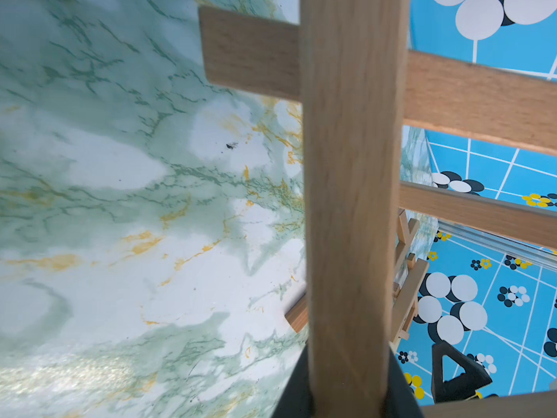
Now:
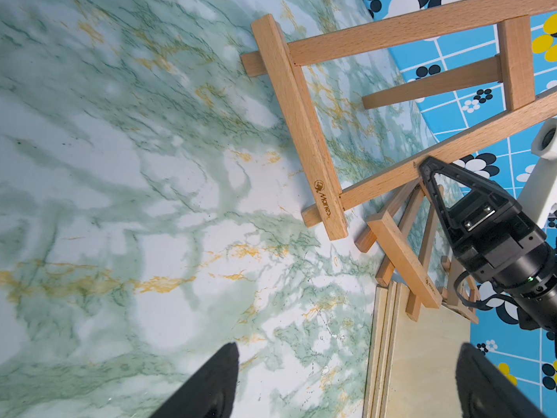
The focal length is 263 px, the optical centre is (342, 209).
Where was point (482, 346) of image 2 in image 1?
[403, 355]
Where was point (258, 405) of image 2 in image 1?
out of view
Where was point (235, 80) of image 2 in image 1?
[44, 86]
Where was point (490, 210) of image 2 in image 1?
moved
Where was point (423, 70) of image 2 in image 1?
hidden
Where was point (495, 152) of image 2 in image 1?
[485, 186]
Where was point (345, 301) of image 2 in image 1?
[254, 392]
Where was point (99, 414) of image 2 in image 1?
out of view
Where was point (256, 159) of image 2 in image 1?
[100, 253]
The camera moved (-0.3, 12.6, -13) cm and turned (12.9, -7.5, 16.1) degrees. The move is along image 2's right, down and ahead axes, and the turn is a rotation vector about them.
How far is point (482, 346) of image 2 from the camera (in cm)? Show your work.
In image 1: (403, 355)
Lens distortion: small, but non-square pixels can throw off triangulation
Depth by eye ≈ 82.8 cm
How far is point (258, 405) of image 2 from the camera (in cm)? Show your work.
In image 1: out of view, so can't triangulate
Depth by eye ≈ 24.6 cm
